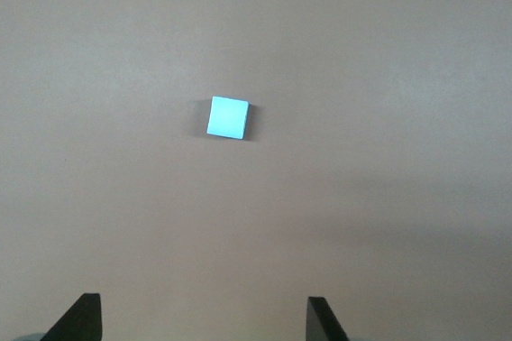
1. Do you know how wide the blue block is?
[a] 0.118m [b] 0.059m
[b]
